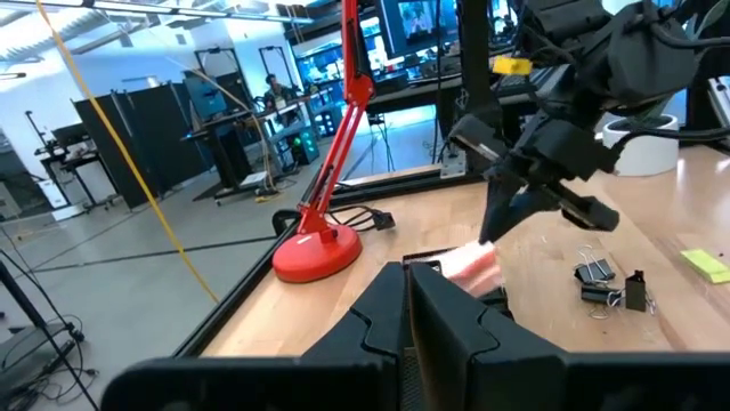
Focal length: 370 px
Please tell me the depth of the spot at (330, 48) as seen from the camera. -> The distance between the lens and the spot at (330, 48) is 4.77 m.
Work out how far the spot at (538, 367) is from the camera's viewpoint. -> As far as I can tell, the spot at (538, 367) is 0.04 m from the camera.
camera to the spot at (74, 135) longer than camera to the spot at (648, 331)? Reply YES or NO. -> YES
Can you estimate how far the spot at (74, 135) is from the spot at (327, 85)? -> The 3D distance between the spot at (327, 85) and the spot at (74, 135) comes to 3.45 m.
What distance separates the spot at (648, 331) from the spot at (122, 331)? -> In the real scene, the spot at (648, 331) and the spot at (122, 331) are separated by 2.65 m, point to point.
